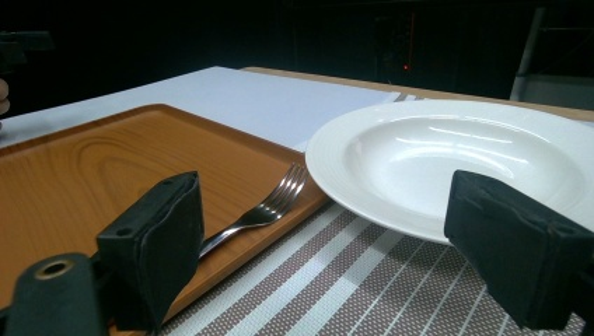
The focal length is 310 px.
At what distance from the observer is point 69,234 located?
226 mm

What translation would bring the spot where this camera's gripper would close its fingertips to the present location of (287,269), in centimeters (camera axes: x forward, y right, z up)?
(7.0, -1.4, -5.4)

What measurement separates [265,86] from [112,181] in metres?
0.327

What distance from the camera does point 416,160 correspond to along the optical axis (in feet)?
0.880

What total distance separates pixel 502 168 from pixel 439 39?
5.363 ft

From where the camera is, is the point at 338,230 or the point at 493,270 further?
the point at 338,230

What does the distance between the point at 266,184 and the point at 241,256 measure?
0.092 metres

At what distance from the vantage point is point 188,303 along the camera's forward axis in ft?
0.526

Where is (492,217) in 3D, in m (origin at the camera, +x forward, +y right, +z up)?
(0.076, 0.049, -0.013)

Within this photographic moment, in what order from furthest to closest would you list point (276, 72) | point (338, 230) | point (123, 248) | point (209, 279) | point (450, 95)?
point (276, 72)
point (450, 95)
point (338, 230)
point (209, 279)
point (123, 248)

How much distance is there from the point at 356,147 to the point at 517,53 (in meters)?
1.551

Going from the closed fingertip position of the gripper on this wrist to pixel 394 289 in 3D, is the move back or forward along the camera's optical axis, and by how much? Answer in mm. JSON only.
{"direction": "forward", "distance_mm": 51}

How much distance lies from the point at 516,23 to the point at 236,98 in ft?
4.835

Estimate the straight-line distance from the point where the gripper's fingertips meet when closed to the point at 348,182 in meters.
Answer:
0.099

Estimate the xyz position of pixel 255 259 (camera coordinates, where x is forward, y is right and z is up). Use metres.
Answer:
(0.191, -0.026, -0.058)

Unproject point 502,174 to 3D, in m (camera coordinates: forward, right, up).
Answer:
(0.236, 0.161, -0.005)

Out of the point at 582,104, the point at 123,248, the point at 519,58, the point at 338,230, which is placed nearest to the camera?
the point at 123,248

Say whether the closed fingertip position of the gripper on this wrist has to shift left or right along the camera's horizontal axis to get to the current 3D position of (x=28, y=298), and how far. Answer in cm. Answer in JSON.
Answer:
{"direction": "left", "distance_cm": 5.4}

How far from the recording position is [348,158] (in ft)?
0.803

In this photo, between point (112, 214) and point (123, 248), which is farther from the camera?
point (112, 214)

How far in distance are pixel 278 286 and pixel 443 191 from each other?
142 millimetres

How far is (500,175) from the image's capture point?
23.6cm

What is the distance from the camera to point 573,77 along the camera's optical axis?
4.053ft

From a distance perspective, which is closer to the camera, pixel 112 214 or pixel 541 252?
pixel 541 252

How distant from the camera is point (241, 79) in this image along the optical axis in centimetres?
61.4

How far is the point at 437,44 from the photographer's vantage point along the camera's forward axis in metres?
1.614

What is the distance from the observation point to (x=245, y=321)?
0.509 feet
